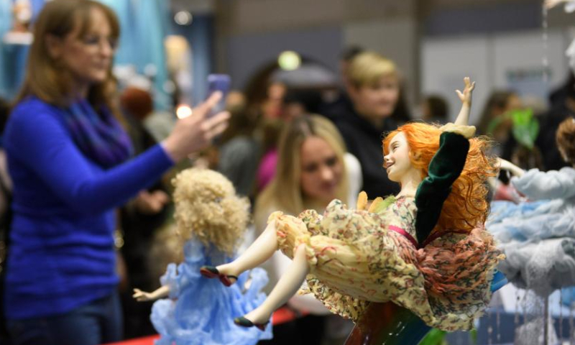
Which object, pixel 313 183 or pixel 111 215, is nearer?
pixel 111 215

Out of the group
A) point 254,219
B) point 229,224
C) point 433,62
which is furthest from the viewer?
point 433,62

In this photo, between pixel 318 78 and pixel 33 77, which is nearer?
pixel 33 77

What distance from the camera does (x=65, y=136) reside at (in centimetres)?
181

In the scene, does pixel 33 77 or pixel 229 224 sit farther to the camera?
pixel 33 77

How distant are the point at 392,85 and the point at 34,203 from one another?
1.58 m

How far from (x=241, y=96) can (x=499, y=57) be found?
2.37m

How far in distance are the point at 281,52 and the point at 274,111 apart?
149 inches

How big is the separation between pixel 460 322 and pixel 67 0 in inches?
50.9

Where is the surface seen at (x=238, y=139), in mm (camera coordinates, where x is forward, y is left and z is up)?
(3865, 233, 157)

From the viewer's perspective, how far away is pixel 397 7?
7383mm

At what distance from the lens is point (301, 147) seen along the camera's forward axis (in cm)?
245

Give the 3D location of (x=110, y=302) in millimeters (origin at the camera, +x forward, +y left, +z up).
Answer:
(1929, 425, -311)

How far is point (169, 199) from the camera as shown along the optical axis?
117 inches

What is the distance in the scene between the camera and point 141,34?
516 centimetres

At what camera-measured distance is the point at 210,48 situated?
8.65 meters

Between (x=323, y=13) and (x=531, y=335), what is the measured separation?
675cm

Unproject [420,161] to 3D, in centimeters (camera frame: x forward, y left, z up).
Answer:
(110, -18, 2)

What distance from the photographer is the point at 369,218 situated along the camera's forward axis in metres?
0.98

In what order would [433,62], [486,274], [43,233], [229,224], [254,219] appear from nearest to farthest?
[486,274]
[229,224]
[43,233]
[254,219]
[433,62]

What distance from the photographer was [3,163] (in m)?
2.92

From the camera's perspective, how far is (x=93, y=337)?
1.84 m

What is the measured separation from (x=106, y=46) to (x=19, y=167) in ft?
1.18
